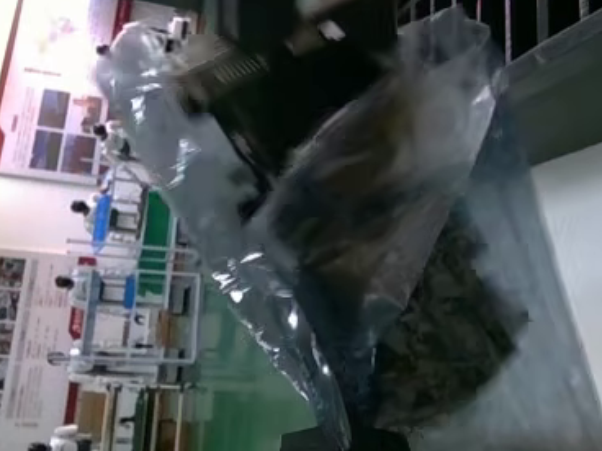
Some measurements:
The estimated distance from the surface at column 535, row 54 to the surface at column 40, row 352 is 771cm.
The surface at column 7, row 116 and the surface at column 125, row 332 sit about 314cm from each other.
The surface at column 54, row 156 has a depth from the camera of 781cm.
Between the surface at column 152, row 263 and the surface at column 535, row 54, the one closer to the camera is the surface at column 535, row 54.
From the look of it, the surface at column 7, row 116 is 775cm from the camera.
The segment joining the surface at column 152, row 263 and the surface at column 54, row 156 has a length of 225cm.
